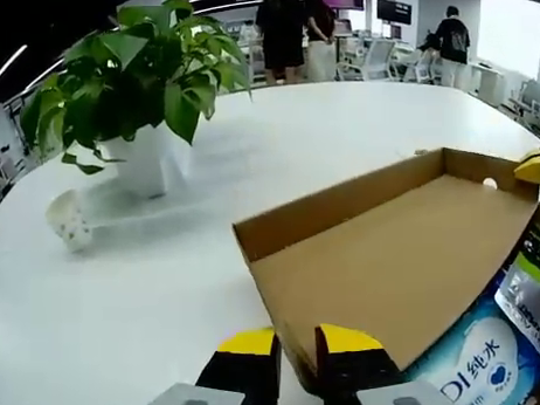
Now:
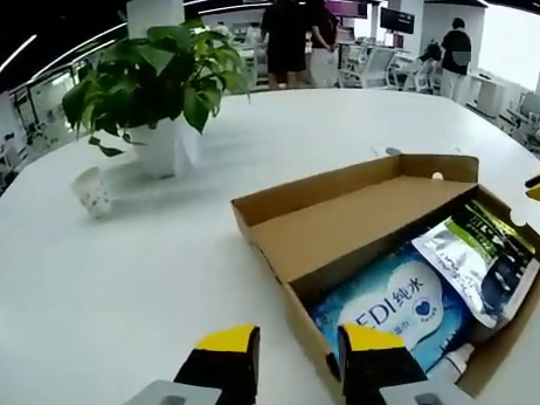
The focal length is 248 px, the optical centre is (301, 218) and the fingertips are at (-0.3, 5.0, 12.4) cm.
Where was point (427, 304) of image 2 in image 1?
[502, 370]
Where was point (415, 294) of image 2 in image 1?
[491, 360]
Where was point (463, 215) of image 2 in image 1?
[531, 246]
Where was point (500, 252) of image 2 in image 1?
out of view
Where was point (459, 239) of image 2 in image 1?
[533, 280]
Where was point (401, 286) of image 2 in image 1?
[476, 353]
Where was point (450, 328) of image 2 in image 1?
[523, 391]
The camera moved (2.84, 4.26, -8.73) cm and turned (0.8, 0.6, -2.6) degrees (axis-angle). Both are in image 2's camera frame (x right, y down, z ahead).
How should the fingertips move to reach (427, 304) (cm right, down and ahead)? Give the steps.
In image 1: (502, 370)
Lens distortion: too large to triangulate
Estimated depth: about 20.0 cm
Right of the camera: about 11.8 cm
Down from the camera: about 8.1 cm
From the fingertips = (right, down, depth) - fingertips = (11.8, 8.1, 20.0) - (-0.3, 5.0, 12.4) = (12.1, 3.1, 7.6) cm
If I closed now, would that point be between the fingertips? no
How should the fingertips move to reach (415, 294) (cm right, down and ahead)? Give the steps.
In image 1: (491, 360)
Lens distortion: too large to triangulate
Estimated depth: about 20.8 cm
Right of the camera: about 10.8 cm
Down from the camera: about 7.1 cm
From the fingertips = (right, down, depth) - fingertips = (10.8, 7.1, 20.8) - (-0.3, 5.0, 12.4) = (11.1, 2.1, 8.4) cm
If I closed now, would that point be between the fingertips? no
